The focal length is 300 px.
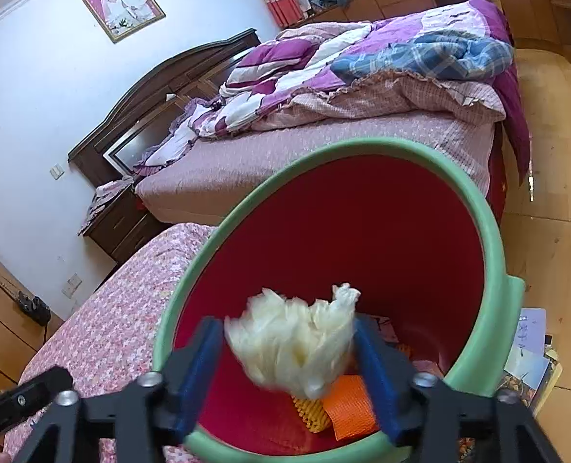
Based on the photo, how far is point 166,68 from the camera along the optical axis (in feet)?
6.692

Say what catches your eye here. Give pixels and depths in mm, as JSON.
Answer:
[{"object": "crumpled pale-yellow wad", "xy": [294, 342], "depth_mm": 109}]

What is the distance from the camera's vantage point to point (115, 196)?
1674 millimetres

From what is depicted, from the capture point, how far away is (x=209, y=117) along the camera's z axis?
170.7 centimetres

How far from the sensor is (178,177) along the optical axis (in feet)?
4.073

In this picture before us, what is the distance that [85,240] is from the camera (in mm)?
1808

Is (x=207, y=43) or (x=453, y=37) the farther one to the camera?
(x=207, y=43)

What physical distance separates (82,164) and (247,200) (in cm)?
207.7

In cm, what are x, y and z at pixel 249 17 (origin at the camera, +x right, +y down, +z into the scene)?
(-37.5, -224.7, 252.5)

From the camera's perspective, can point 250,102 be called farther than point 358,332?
Yes

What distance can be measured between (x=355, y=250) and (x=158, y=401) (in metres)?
0.240

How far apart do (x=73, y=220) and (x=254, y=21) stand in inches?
101.29

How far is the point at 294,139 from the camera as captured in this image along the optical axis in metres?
0.743

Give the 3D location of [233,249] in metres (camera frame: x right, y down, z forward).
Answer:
(-0.048, 0.017, 0.275)

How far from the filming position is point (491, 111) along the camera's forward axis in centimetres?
35.7

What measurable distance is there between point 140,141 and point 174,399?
223.5 cm

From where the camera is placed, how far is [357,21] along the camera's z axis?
2289mm

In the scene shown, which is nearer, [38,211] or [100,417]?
[100,417]
